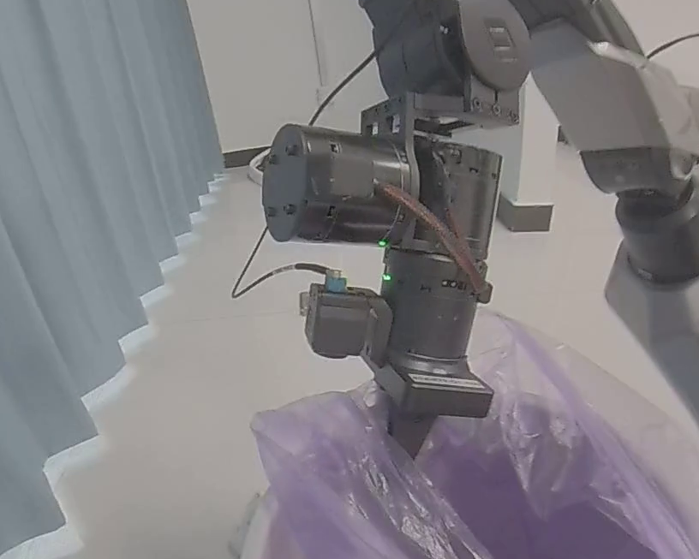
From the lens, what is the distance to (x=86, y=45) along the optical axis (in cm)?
84.2

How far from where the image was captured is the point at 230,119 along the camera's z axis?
2106 millimetres

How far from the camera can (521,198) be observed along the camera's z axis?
1422 mm

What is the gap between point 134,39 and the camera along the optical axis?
1100 millimetres

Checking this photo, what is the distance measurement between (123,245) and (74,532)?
683 mm

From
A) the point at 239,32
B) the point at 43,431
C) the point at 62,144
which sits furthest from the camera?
the point at 239,32

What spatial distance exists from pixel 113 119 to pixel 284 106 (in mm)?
1276

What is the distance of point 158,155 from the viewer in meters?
1.250

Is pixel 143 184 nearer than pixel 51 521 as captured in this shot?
No

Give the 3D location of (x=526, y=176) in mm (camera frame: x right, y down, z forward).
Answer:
(544, -316, 1389)

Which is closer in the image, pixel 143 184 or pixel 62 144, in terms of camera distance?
pixel 62 144

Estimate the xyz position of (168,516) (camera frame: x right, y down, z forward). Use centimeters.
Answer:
(-26.9, 37.2, 58.7)

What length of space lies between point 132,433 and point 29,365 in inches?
10.04

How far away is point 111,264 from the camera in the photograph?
0.911 meters

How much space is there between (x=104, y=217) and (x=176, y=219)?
49.1 cm

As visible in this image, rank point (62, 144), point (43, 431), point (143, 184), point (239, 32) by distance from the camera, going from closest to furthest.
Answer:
point (43, 431)
point (62, 144)
point (143, 184)
point (239, 32)

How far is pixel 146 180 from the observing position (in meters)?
1.144

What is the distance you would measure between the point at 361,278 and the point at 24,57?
0.958 m

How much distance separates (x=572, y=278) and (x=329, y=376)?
30.10 inches

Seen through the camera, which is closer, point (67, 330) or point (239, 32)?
point (67, 330)

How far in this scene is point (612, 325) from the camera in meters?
1.047

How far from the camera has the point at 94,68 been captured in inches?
34.58

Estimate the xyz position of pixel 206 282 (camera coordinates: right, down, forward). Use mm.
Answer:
(-407, 4, 1238)
